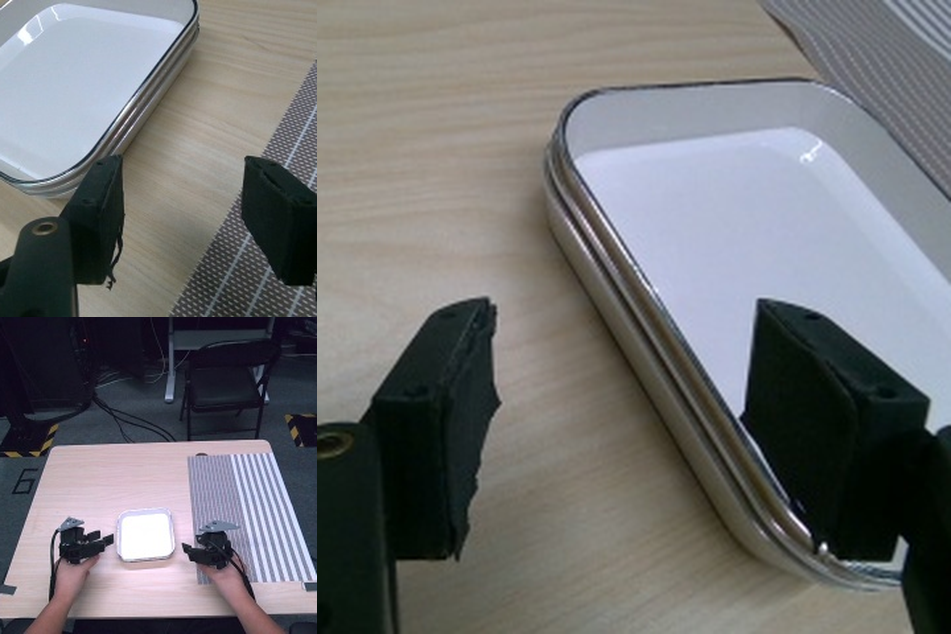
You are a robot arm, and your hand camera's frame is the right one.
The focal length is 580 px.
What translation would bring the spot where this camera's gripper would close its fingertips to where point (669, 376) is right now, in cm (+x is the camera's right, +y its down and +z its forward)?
(1.0, 0.7, 2.7)

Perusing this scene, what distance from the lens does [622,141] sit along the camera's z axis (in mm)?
203

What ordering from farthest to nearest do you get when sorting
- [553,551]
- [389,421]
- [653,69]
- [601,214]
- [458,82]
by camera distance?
1. [653,69]
2. [458,82]
3. [601,214]
4. [553,551]
5. [389,421]

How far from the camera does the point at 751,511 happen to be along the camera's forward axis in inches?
5.12

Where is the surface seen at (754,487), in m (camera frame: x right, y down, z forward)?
(0.024, 0.035, 0.121)

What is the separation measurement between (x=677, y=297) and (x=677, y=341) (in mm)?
46

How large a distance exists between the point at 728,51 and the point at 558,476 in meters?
0.241

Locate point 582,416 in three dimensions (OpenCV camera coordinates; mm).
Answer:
(-14, 26, 149)

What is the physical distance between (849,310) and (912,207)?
57mm

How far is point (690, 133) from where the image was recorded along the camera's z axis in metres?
0.223

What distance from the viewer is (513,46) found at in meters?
0.221

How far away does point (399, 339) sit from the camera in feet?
0.451

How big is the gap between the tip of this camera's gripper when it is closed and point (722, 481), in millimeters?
44

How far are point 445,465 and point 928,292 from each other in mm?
211

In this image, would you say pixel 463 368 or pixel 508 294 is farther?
pixel 508 294

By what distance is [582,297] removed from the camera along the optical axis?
17.0 centimetres

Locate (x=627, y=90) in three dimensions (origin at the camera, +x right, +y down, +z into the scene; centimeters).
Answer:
(-0.3, -7.4, 18.8)

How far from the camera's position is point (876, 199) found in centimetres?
24.6

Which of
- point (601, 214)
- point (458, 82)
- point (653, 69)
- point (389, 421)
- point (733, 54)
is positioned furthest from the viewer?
point (733, 54)

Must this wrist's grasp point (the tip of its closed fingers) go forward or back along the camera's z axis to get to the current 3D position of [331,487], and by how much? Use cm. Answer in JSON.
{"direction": "back", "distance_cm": 5.3}

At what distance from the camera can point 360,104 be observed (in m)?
0.172

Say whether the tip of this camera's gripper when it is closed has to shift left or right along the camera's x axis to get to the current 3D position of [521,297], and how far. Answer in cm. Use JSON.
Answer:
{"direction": "left", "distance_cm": 3.0}

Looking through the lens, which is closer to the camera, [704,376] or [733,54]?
[704,376]

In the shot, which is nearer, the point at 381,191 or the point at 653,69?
the point at 381,191

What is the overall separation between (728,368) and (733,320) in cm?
1.9

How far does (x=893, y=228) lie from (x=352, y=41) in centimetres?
21.5

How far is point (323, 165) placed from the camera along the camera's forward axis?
154 mm
